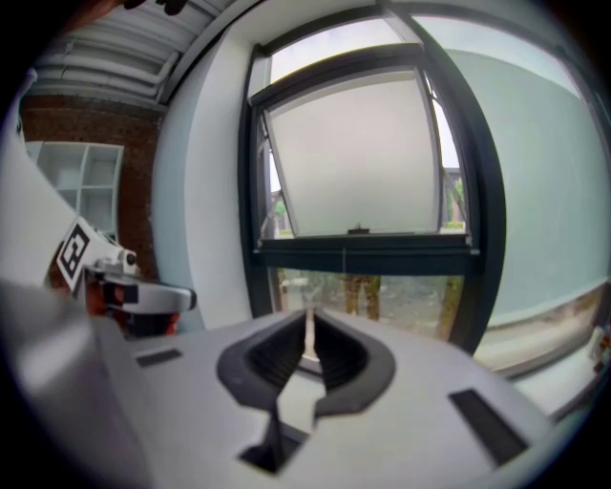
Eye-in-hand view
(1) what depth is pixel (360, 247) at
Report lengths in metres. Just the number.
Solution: 0.444
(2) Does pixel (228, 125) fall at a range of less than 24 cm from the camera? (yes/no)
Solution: no
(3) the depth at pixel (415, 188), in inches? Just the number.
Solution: 22.0
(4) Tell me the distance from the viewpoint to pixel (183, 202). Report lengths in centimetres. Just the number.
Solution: 40.6
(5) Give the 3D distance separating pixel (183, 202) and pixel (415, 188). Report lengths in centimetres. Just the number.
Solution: 96.1
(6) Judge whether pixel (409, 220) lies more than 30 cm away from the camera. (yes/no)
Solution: yes
